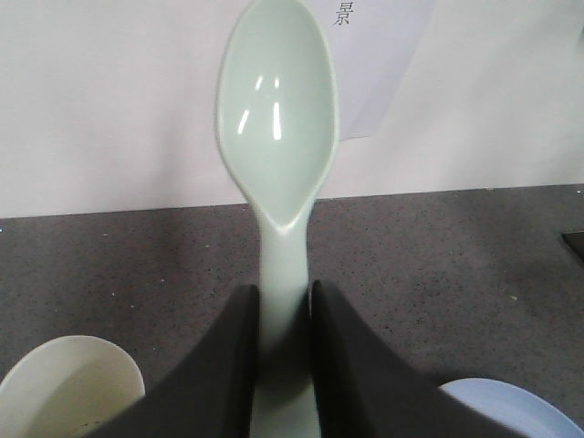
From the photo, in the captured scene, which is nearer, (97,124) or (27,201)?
(97,124)

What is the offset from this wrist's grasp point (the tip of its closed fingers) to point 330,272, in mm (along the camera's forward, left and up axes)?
(432, -56, -59)

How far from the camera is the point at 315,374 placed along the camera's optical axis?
0.107m

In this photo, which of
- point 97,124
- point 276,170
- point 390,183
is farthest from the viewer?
point 390,183

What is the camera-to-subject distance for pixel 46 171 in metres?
0.490

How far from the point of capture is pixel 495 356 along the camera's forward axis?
51.2 cm

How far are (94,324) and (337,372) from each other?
0.432 metres

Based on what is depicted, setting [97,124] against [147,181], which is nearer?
[97,124]

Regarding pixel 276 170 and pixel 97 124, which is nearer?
pixel 276 170

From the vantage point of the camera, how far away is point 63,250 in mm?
504

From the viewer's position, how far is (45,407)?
323 millimetres

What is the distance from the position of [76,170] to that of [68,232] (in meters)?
0.077

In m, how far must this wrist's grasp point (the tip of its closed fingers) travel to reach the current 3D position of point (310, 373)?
0.018

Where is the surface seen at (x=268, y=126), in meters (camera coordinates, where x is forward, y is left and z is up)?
(0.127, 0.005, 0.021)

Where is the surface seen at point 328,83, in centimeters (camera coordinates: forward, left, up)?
(13.2, -1.3, 3.4)

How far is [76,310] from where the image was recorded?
0.458 metres

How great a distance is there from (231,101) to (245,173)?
2.2cm

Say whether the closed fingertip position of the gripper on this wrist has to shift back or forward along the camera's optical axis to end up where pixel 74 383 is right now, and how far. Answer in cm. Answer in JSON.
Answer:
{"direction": "forward", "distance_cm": 21.5}

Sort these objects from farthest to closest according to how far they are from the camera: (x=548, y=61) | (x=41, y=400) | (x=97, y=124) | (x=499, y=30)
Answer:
(x=548, y=61) → (x=499, y=30) → (x=97, y=124) → (x=41, y=400)

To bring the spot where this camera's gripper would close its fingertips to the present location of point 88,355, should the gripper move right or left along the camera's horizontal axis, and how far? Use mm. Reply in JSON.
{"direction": "left", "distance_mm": 139}

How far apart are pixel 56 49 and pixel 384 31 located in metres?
0.312

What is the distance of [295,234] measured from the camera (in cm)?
11.4

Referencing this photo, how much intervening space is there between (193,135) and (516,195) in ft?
1.725

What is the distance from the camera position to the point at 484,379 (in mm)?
454

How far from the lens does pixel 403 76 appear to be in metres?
0.516

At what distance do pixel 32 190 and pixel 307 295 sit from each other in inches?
19.19

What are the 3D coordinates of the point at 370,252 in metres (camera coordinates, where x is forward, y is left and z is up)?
(0.587, -0.110, -0.069)
